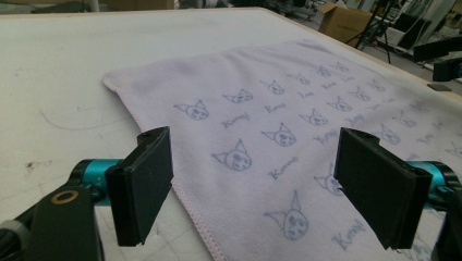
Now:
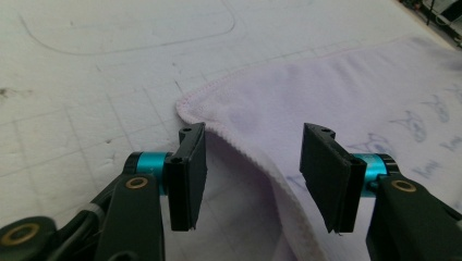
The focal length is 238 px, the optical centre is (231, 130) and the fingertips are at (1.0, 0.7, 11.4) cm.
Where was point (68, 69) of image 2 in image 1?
[77, 140]
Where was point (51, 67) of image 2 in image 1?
[65, 141]
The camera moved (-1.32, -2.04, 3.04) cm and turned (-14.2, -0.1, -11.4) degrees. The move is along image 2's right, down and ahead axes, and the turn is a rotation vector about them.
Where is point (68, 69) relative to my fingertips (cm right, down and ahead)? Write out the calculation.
Match in image 1: (77, 140)
Lens distortion: small
Corrected for the turn = (77, 140) rotated by (14.2, 0.1, 11.4) degrees = (79, 49)
Disparity in y = 49 - 69 = -20 px
Pixels from centre = 49 - 130 = -81 px
Depth = (focal length * move down - pixels from centre * move ahead) / disparity = (238 * (-2.04) - (-81) * 3.04) / (-20) = (-485.52 - (-246.24)) / (-20) = -239.28 / (-20) = 12.0 cm
Right of the camera = (x - centre x) * depth / focal length = (68 - 231) * 12.0 / 238 = -8.2 cm
Down from the camera = (y - centre y) * depth / focal length = (69 - 130) * 12.0 / 238 = -3.1 cm
Offset = (right, down, depth) - fingertips = (-8.2, -3.1, 12.0) - (1.0, 0.7, 11.4) = (-9.2, -3.8, 0.6) cm
Would the fingertips close on that exact spot? no
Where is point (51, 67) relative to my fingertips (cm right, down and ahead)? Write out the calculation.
Match in image 1: (65, 141)
Lens distortion: small
Corrected for the turn = (65, 141) rotated by (14.2, 0.1, 11.4) degrees = (67, 47)
Disparity in y = 47 - 67 = -20 px
Pixels from centre = 47 - 130 = -83 px
Depth = (focal length * move down - pixels from centre * move ahead) / disparity = (238 * (-2.04) - (-83) * 3.04) / (-20) = (-485.52 - (-252.32)) / (-20) = -233.2 / (-20) = 11.7 cm
Right of the camera: about -9.0 cm
Down from the camera: about -3.1 cm
Offset = (right, down, depth) - fingertips = (-9.0, -3.1, 11.7) - (1.0, 0.7, 11.4) = (-10.0, -3.8, 0.3) cm
Would the fingertips close on that exact spot? no
